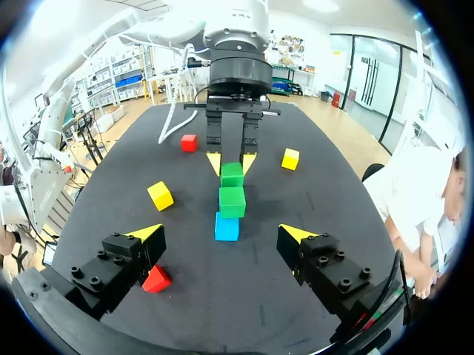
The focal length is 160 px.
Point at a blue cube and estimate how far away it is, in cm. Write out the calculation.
Location: (226, 232)
Endpoints: (215, 226), (238, 226)
Apparent size = 238 − 215 = 23 px
Actual size ≈ 2.9 cm
Distance = focal length × actual size / apparent size = 160 × 2.9 / 23 = 20.2 cm
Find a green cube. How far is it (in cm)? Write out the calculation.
Location: (231, 196)
Endpoints: (232, 187), (232, 217)
Apparent size = 217 − 187 = 30 px
Actual size ≈ 3.8 cm
Distance = focal length × actual size / apparent size = 160 × 3.8 / 30 = 20.3 cm
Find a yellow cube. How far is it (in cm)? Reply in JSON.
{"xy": [158, 191], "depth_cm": 22.6}
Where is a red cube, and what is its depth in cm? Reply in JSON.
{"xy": [189, 140], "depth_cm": 33.8}
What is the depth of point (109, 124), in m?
2.262
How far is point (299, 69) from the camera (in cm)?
337.3
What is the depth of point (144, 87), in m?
3.285
